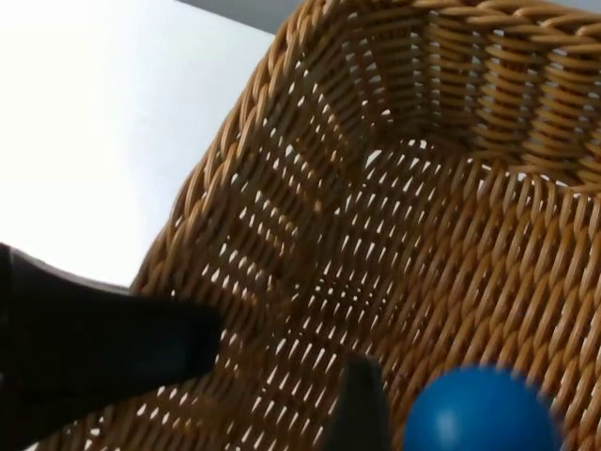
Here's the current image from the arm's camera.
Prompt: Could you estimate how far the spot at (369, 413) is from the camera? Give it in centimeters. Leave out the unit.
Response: 9.3

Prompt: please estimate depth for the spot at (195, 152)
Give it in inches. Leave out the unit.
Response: 18.6

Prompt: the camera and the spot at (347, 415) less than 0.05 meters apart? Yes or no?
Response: no

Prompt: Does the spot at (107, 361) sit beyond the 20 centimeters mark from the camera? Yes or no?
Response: no

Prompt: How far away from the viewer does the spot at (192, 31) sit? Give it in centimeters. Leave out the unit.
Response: 52.3

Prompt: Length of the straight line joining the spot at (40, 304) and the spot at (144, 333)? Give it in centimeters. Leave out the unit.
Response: 3.2

